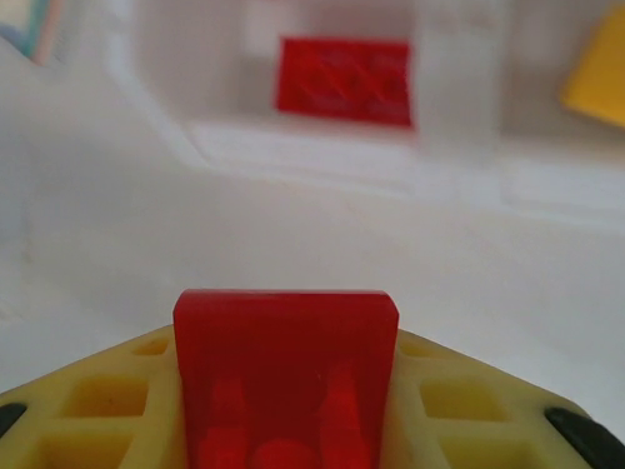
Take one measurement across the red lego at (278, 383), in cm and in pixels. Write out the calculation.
Physical size ≈ 3.0 cm
Edge pixels: (183, 383), (388, 383)
Apparent size = 388 - 183 = 205 px
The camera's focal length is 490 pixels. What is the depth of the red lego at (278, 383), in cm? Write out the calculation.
Depth = focal length × physical size / apparent size = 490 × 3.0 / 205 = 7.2 cm
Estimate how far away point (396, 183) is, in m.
0.177
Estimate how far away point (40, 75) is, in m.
0.309
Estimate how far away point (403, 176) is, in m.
0.173
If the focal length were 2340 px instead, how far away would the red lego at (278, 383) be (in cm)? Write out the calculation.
Depth = focal length × physical size / apparent size = 2340 × 3.0 / 205 = 34.2 cm
